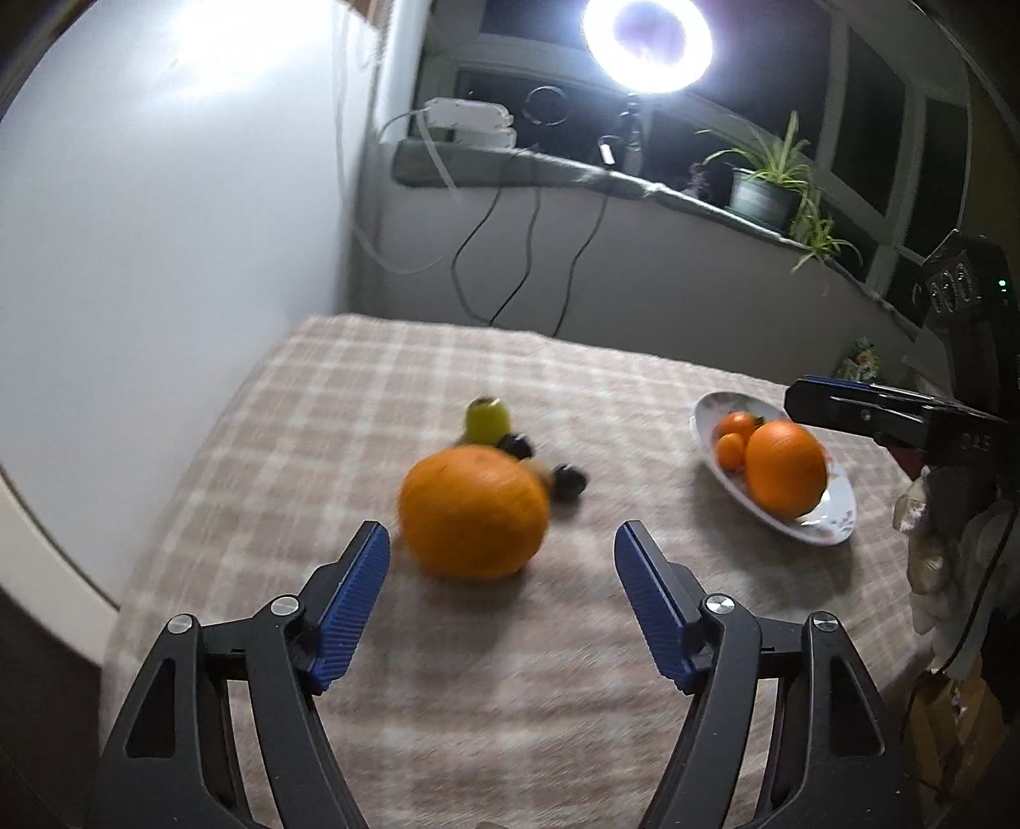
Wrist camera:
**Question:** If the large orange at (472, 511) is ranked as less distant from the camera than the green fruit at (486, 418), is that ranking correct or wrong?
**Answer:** correct

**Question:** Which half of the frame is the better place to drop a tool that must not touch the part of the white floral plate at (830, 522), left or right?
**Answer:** left

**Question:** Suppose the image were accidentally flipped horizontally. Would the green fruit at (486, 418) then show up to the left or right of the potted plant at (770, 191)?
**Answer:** right

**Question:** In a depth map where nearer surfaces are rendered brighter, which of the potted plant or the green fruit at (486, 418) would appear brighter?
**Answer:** the green fruit

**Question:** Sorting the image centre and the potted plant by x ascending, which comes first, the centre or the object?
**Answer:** the centre

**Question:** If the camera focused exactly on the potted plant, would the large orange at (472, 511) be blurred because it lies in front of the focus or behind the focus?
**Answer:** in front of the focus

